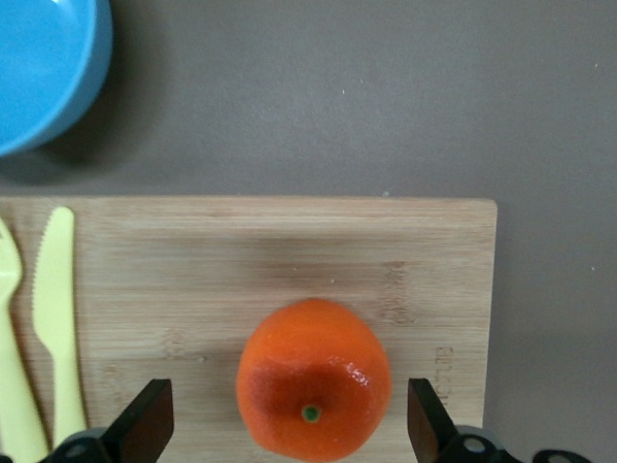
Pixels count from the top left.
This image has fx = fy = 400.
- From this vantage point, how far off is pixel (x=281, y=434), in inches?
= 6.7
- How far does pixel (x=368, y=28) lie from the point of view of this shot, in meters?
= 0.218
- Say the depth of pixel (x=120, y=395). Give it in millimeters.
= 224
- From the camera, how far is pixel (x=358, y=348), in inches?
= 7.0
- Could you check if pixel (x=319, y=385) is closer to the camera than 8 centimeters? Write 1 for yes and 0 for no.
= 0
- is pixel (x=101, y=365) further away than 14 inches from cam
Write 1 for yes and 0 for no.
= 0
